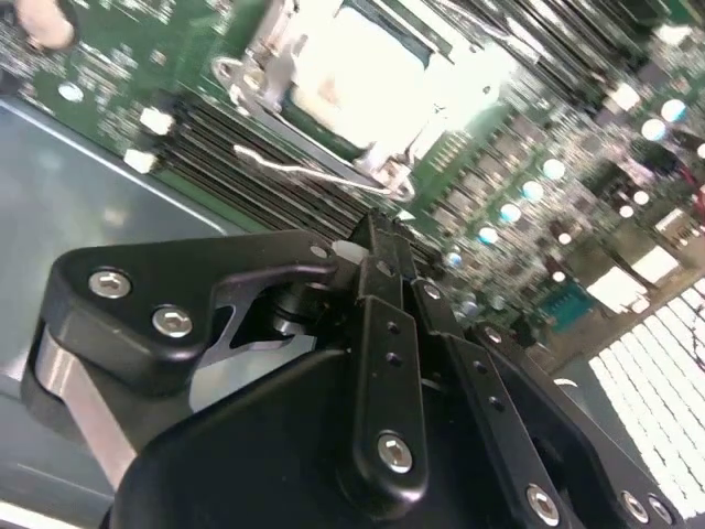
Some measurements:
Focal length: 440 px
Taking 0.5 m as the threshold, is the spot at pixel (x=627, y=324) beyond it from the camera? Yes or no? Answer: no
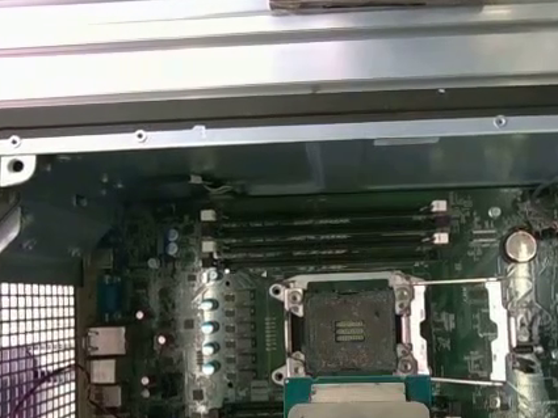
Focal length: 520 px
Taking 0.2 m as the threshold, is the cpu cover at (x=469, y=332) beyond it from the camera? Yes or no? Answer: yes
